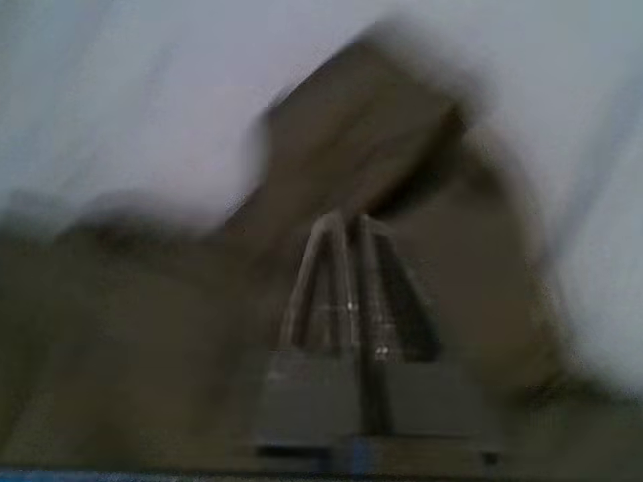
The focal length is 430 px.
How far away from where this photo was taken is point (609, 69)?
14.08 inches

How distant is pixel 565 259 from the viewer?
0.33 meters

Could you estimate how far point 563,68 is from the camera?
357mm

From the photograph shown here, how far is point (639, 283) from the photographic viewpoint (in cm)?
33.3

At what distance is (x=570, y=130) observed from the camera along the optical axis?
1.147 feet

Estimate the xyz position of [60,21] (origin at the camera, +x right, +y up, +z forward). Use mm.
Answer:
(-228, 193, 370)

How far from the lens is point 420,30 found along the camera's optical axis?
0.36 meters

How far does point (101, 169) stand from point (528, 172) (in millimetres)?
339

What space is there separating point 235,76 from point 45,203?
183 millimetres

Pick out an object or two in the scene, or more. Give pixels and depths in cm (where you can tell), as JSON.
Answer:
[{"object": "bed", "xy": [619, 201], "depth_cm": 34.3}, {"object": "garment", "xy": [351, 133]}]

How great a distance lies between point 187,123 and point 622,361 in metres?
0.38

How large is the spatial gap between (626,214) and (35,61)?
505 mm

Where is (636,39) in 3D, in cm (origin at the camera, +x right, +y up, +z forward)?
(26.3, 16.8, 36.2)

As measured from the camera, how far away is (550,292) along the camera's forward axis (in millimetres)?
327

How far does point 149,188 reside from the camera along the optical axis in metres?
0.34
